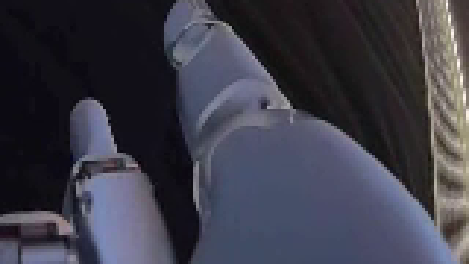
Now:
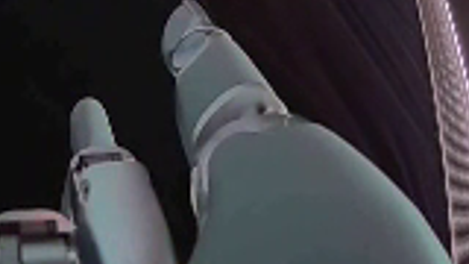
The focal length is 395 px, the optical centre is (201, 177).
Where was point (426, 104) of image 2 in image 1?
[418, 88]
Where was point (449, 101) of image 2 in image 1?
[442, 87]
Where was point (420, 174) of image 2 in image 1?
[409, 158]
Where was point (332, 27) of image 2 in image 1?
[328, 2]
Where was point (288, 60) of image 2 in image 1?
[282, 29]
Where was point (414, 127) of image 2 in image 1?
[405, 110]
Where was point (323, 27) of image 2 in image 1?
[319, 1]
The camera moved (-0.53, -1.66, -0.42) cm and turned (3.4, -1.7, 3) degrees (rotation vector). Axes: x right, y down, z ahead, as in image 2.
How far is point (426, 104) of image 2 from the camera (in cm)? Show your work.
In image 1: (418, 88)
Lens distortion: too large to triangulate
Depth by eye ~ 192.2 cm
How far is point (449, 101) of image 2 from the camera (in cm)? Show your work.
In image 1: (442, 87)
Lens distortion: too large to triangulate
Depth by eye ~ 194.2 cm
